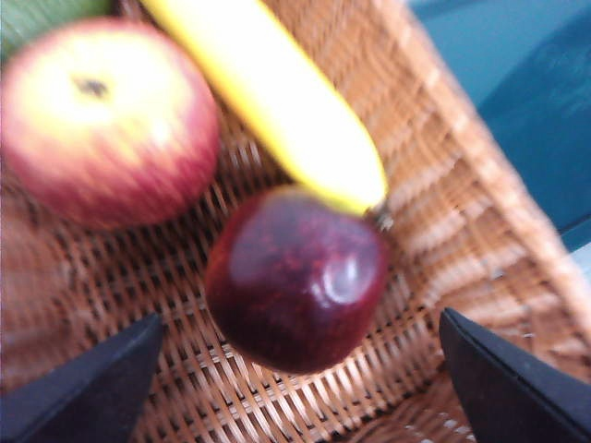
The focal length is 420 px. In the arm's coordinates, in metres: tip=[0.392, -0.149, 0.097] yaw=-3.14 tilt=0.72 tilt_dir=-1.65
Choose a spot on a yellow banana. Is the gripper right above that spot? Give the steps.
Yellow banana: pixel (276, 102)
Going straight down, the gripper lands at: (305, 323)
Offset right in the image: about -0.010 m
Offset up in the image: about 0.084 m
Image right, in the arm's axes = (cos(yaw), sin(yaw)) = (cos(-3.14), sin(-3.14)) = (-1.000, -0.002)
Image up, in the arm's axes = (-sin(yaw), cos(yaw)) = (0.002, -1.000)
Move = offset right * image right + offset up * image up = -0.010 * (-1.000, -0.002) + 0.084 * (0.002, -1.000) = (0.010, -0.084) m
Goal = tip + move = (0.392, -0.149) + (0.010, -0.084) = (0.402, -0.233) m
Length of the move = sqrt(0.010^2 + (-0.084)^2) = 0.085 m
Lined up (within 0.02 m)? 0.085 >= 0.02, so no
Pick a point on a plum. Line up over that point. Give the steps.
Plum: pixel (295, 278)
Going straight down, the gripper lands at: (305, 323)
Offset right in the image: about -0.003 m
Offset up in the image: about 0.012 m
Image right, in the arm's axes = (cos(yaw), sin(yaw)) = (cos(-3.14), sin(-3.14)) = (-1.000, -0.002)
Image up, in the arm's axes = (-sin(yaw), cos(yaw)) = (0.002, -1.000)
Move = offset right * image right + offset up * image up = -0.003 * (-1.000, -0.002) + 0.012 * (0.002, -1.000) = (0.003, -0.012) m
Goal = tip + move = (0.392, -0.149) + (0.003, -0.012) = (0.395, -0.161) m
Length of the move = sqrt(0.003^2 + (-0.012)^2) = 0.012 m
Lined up to begin with (within 0.02 m)? 0.012 < 0.02, so yes
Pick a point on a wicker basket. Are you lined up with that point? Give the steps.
Wicker basket: pixel (461, 185)
Going straight down, the gripper lands at: (305, 323)
Offset right in the image: about 0.059 m
Offset up in the image: about 0.051 m
Image right, in the arm's axes = (cos(yaw), sin(yaw)) = (cos(-3.14), sin(-3.14)) = (-1.000, -0.002)
Image up, in the arm's axes = (-sin(yaw), cos(yaw)) = (0.002, -1.000)
Move = offset right * image right + offset up * image up = 0.059 * (-1.000, -0.002) + 0.051 * (0.002, -1.000) = (-0.059, -0.051) m
Goal = tip + move = (0.392, -0.149) + (-0.059, -0.051) = (0.333, -0.200) m
Length of the move = sqrt((-0.059)^2 + (-0.051)^2) = 0.078 m
Lined up (within 0.02 m)? 0.078 >= 0.02, so no
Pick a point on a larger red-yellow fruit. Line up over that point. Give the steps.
Larger red-yellow fruit: pixel (106, 119)
Going straight down, the gripper lands at: (305, 323)
Offset right in the image: about -0.060 m
Offset up in the image: about 0.056 m
Image right, in the arm's axes = (cos(yaw), sin(yaw)) = (cos(-3.14), sin(-3.14)) = (-1.000, -0.002)
Image up, in the arm's axes = (-sin(yaw), cos(yaw)) = (0.002, -1.000)
Move = offset right * image right + offset up * image up = -0.060 * (-1.000, -0.002) + 0.056 * (0.002, -1.000) = (0.060, -0.056) m
Goal = tip + move = (0.392, -0.149) + (0.060, -0.056) = (0.452, -0.205) m
Length of the move = sqrt(0.060^2 + (-0.056)^2) = 0.082 m
Lined up to begin with (within 0.02 m)? 0.082 >= 0.02, so no
